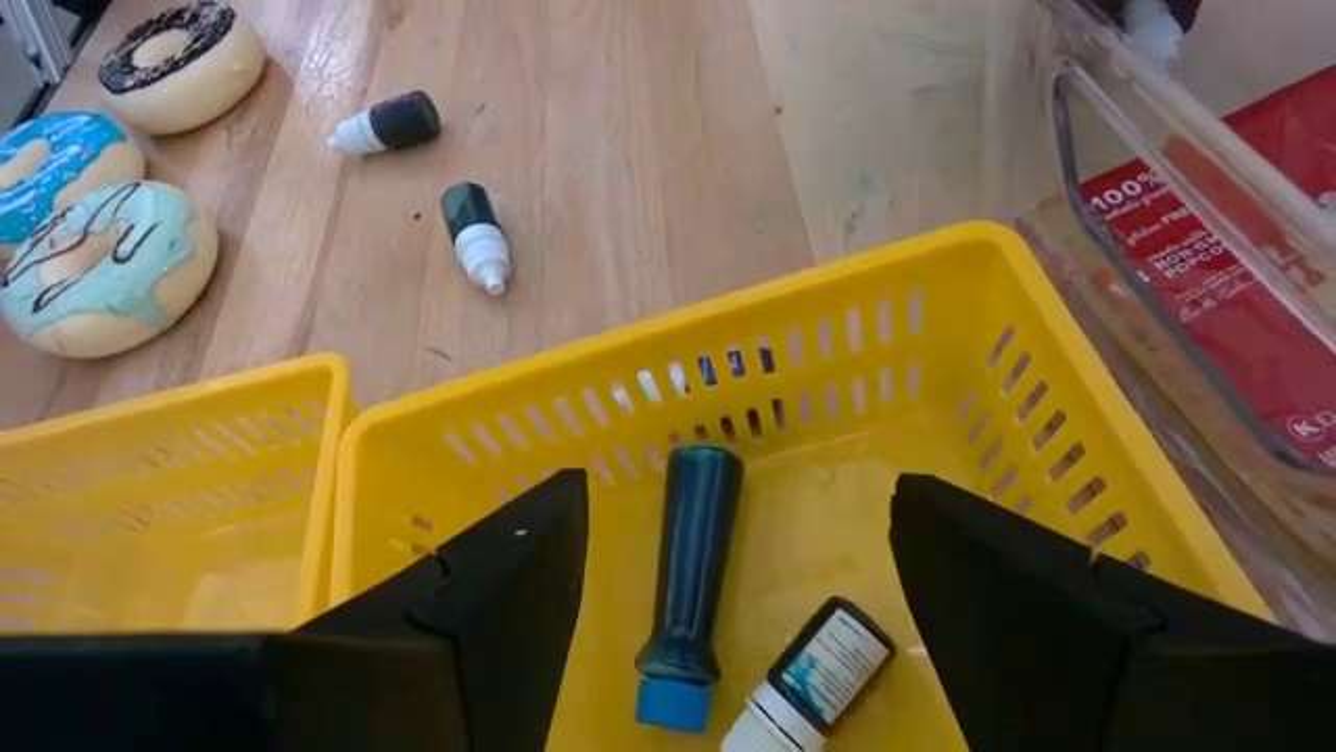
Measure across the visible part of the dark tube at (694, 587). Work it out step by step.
Physical size ≈ 1.5 cm
Opposite edges: (658, 583), (720, 591)
Size in pixels = sqrt((720 - 658)^2 + (591 - 583)^2) = 63 px
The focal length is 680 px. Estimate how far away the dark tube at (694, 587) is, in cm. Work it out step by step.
Depth = focal length * physical size / size in pixels = 680 * 1.5 / 63 = 16.2 cm
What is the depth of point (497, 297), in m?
0.240
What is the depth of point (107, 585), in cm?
21.4
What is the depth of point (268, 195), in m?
0.307
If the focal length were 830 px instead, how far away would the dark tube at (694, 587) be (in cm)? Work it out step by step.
Depth = focal length * physical size / size in pixels = 830 * 1.5 / 63 = 19.8 cm
